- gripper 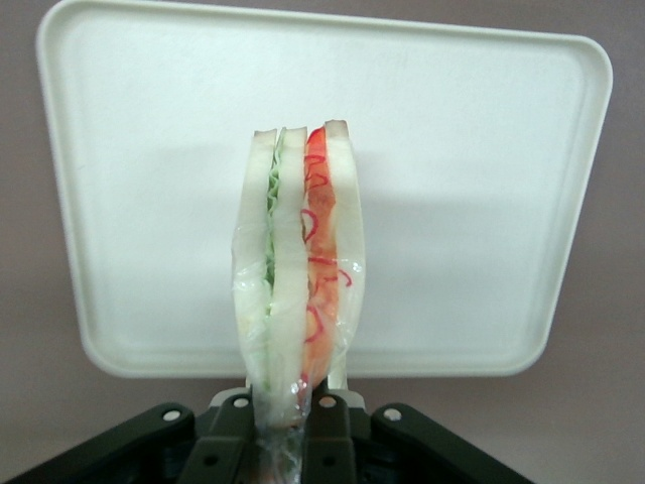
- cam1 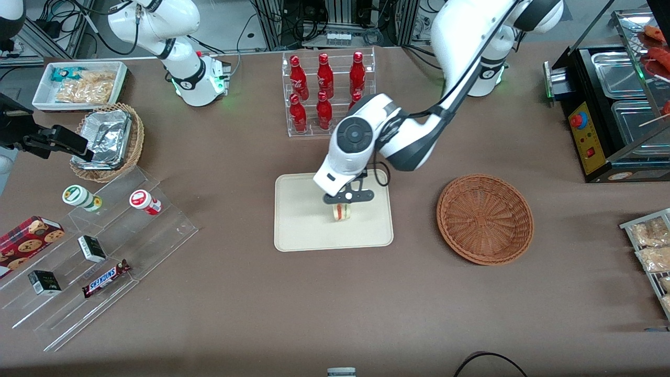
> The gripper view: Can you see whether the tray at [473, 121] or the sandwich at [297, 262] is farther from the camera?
the tray
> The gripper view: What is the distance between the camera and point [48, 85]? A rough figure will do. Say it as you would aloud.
two hundred forty-seven millimetres
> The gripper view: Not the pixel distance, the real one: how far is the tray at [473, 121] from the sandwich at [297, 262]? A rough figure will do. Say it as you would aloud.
two hundred three millimetres
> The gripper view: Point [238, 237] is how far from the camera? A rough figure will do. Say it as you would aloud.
one hundred forty millimetres
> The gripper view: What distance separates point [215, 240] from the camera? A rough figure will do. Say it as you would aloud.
two hundred eighty-seven millimetres
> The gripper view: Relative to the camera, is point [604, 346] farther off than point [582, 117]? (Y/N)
Y
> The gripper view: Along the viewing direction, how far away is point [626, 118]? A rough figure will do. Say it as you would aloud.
two hundred eighty-one millimetres
